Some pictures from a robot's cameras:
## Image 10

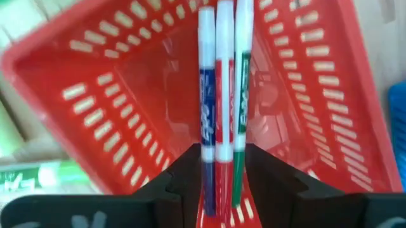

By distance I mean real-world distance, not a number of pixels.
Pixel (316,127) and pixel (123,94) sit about 115 mm from each other.
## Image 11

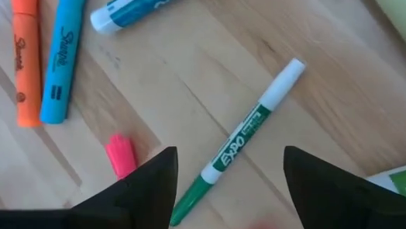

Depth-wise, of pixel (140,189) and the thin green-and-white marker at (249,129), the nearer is pixel (140,189).
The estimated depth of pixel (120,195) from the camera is 65 mm.
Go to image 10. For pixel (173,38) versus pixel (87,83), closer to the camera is pixel (87,83).
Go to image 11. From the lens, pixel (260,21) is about 141 mm away.
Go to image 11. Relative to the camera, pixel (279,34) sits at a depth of 137 mm.
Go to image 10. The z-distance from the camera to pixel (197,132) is 139 mm.
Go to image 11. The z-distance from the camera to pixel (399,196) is 62 mm.
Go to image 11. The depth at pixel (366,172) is 130 mm.
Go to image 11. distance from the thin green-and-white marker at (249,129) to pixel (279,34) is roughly 55 mm
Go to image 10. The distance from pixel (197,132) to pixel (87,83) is 71 mm.
